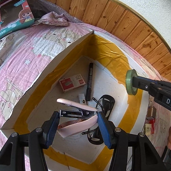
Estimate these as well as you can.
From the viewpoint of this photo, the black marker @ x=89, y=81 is 10.4 inches away.
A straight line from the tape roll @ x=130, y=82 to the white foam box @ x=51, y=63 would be 5.3 inches long.
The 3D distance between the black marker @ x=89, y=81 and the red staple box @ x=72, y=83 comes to 2.2 inches.
